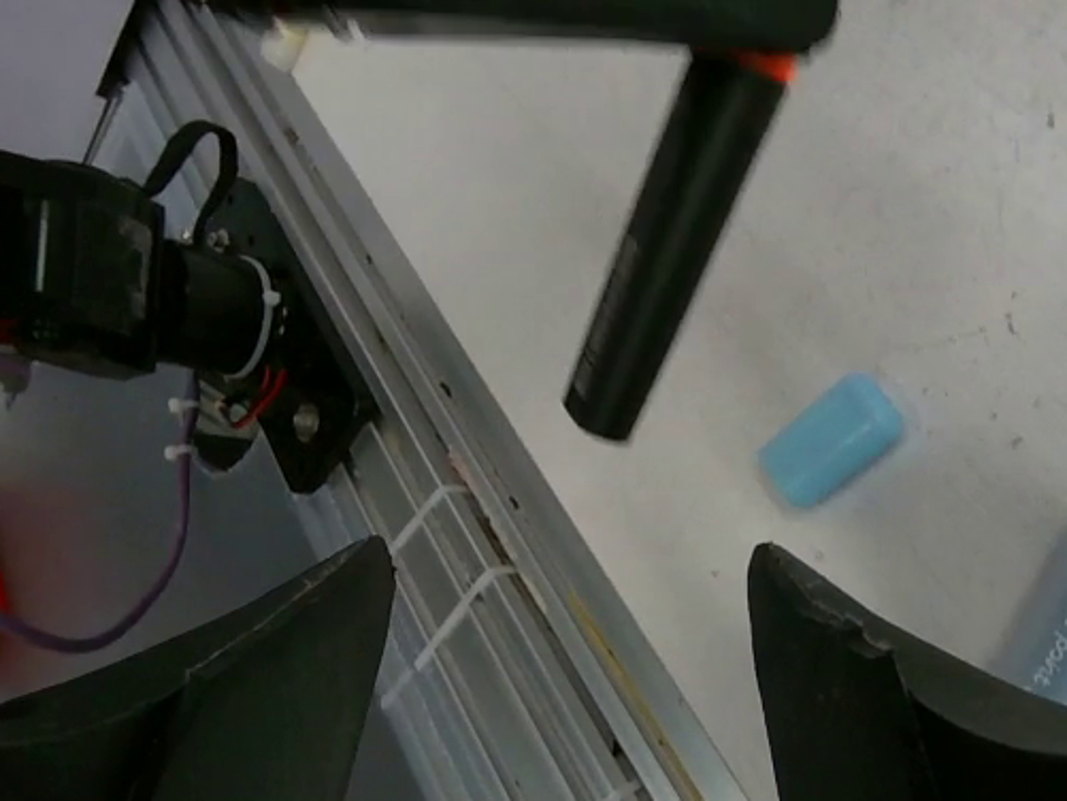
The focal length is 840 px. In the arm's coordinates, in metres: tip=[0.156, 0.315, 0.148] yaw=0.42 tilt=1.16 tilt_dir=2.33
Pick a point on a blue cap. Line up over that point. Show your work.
Blue cap: at (850, 424)
Where the gripper would land: (849, 577)
Error right in the picture ~ 0.010 m
Error up in the picture ~ 0.043 m
Picture right, in the arm's axes = (cos(yaw), sin(yaw)) = (cos(0.42), sin(0.42)) = (0.913, 0.408)
Picture up, in the arm's axes = (-sin(yaw), cos(yaw)) = (-0.408, 0.913)
Move = error right * picture right + error up * picture up = 0.010 * (0.913, 0.408) + 0.043 * (-0.408, 0.913) = (-0.008, 0.043) m
Target = tip + move = (0.156, 0.315) + (-0.008, 0.043) = (0.148, 0.358) m
Length of the move = sqrt((-0.008)**2 + 0.043**2) = 0.044 m
Lined up before the move (within 0.02 m)? 0.044 >= 0.02, so no
